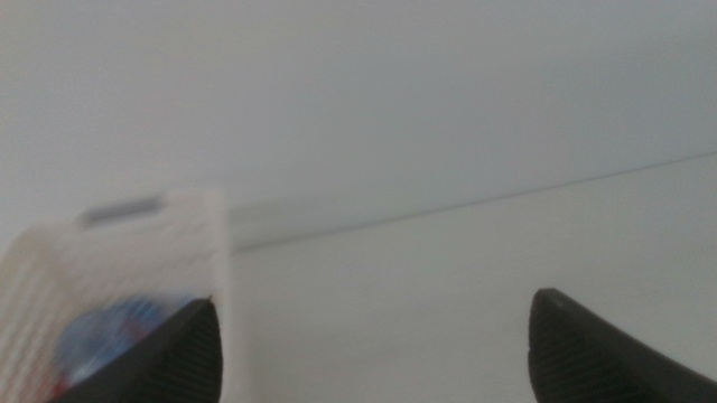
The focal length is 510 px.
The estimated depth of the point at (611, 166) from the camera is 69.8 cm.
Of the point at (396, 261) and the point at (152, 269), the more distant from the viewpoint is the point at (396, 261).
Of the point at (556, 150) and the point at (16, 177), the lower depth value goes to the point at (16, 177).
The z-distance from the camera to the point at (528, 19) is 56.8 cm.
